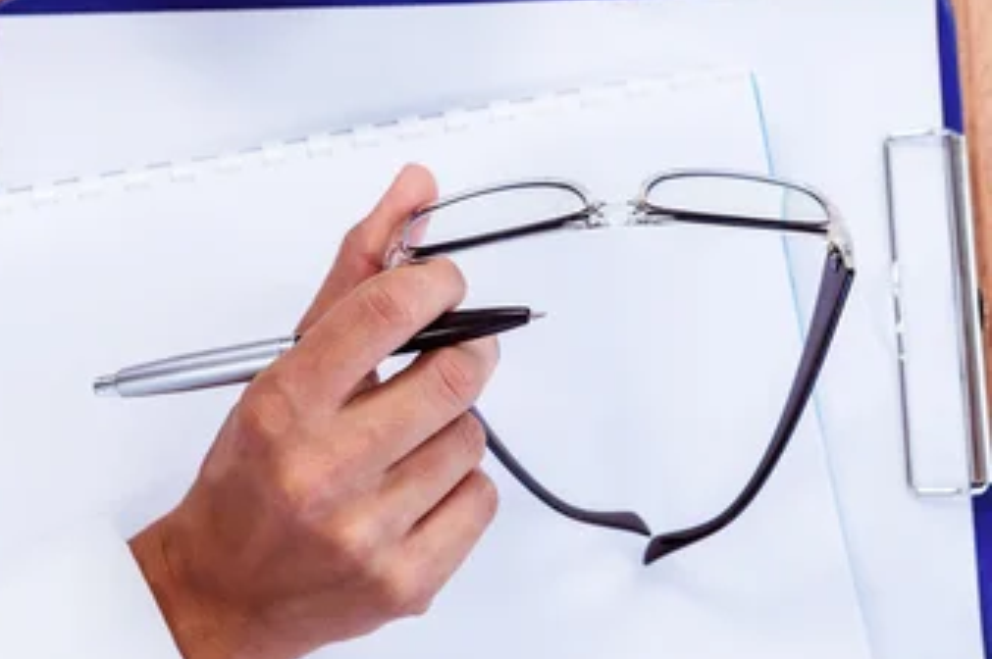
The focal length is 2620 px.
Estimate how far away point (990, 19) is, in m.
0.88
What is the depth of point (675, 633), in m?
0.85
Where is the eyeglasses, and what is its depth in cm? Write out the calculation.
Position in the image: (654, 207)
Edge pixels: (425, 207), (825, 354)
Apparent size = √((825 - 425)² + (354 - 207)²) = 426 px
Physical size ≈ 13.9 cm
Distance = focal length · physical size / apparent size = 2620 · 13.9 / 426 = 85.5 cm
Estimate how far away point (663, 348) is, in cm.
86.3
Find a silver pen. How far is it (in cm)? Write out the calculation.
Position in the image: (275, 348)
Edge pixels: (98, 389), (540, 313)
Apparent size = √((540 - 98)² + (389 - 313)²) = 448 px
Physical size ≈ 13.5 cm
Distance = focal length · physical size / apparent size = 2620 · 13.5 / 448 = 79.0 cm
